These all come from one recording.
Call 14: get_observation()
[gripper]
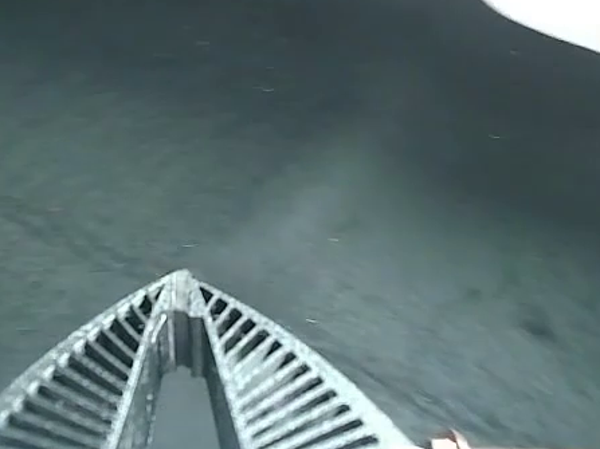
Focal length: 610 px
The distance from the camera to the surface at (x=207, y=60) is 12 in.
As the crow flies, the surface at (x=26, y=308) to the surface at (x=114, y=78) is 5 in.
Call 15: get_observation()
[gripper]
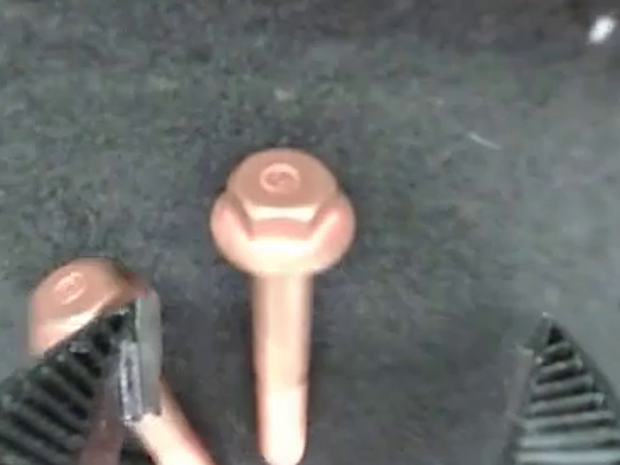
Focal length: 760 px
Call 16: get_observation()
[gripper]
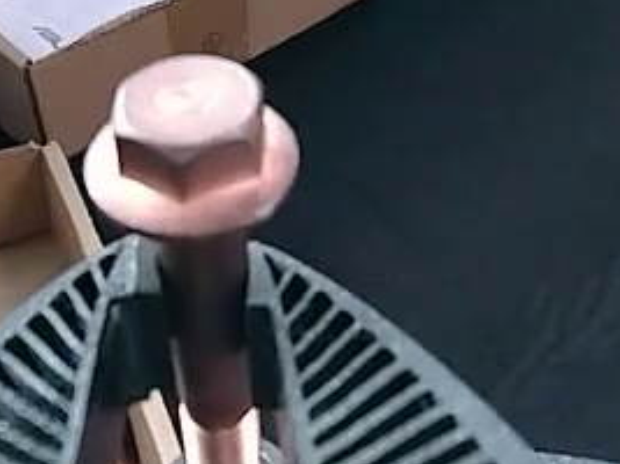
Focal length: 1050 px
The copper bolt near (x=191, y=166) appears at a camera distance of 4 in.
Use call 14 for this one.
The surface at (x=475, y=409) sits 8 in from the camera.
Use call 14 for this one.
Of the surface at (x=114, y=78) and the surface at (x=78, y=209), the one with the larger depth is the surface at (x=114, y=78).
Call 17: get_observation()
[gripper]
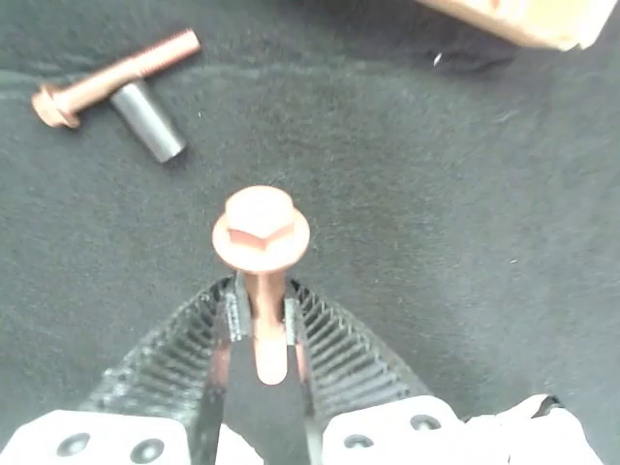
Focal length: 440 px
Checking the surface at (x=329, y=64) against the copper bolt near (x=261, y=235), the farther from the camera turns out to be the surface at (x=329, y=64).
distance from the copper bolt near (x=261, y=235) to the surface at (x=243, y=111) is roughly 5 in
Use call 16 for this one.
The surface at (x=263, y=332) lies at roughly 5 in from the camera.
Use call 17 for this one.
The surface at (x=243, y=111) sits 8 in from the camera.
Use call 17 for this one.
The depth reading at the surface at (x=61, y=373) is 10 in.
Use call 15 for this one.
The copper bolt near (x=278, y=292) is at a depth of 5 in.
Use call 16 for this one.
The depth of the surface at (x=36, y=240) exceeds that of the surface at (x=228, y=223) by 15 in.
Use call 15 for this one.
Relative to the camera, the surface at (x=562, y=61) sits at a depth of 4 in.
